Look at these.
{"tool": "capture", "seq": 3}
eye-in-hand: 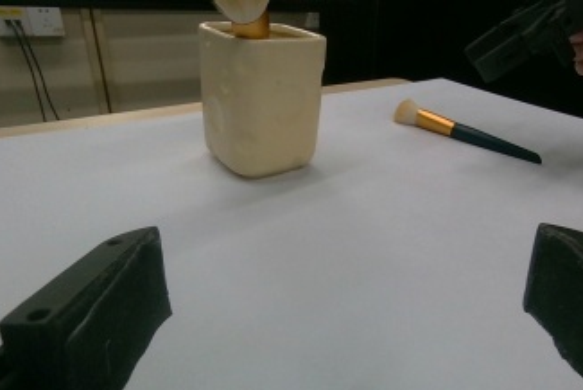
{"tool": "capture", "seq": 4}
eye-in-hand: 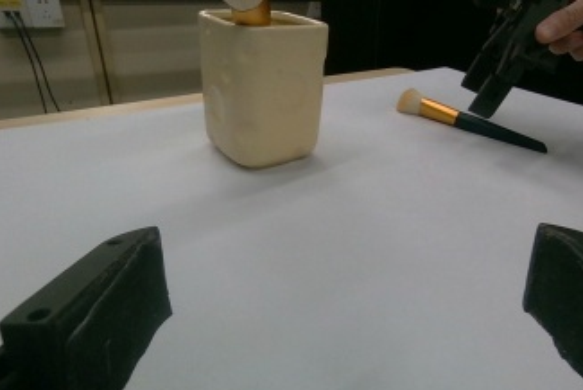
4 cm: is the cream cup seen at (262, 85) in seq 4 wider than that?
Yes
